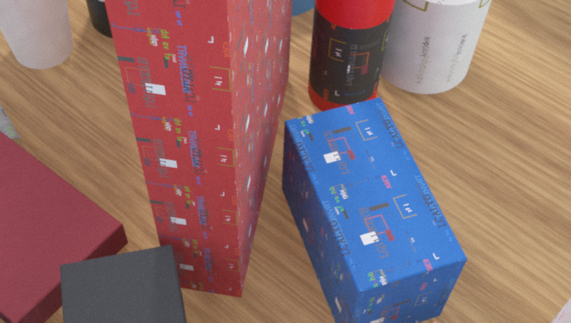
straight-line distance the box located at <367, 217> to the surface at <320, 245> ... 0.046 meters
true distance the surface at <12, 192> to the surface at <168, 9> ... 0.262 meters
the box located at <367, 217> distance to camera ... 0.422 meters
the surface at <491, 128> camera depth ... 0.563 meters
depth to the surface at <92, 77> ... 0.582 meters
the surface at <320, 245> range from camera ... 0.454 meters
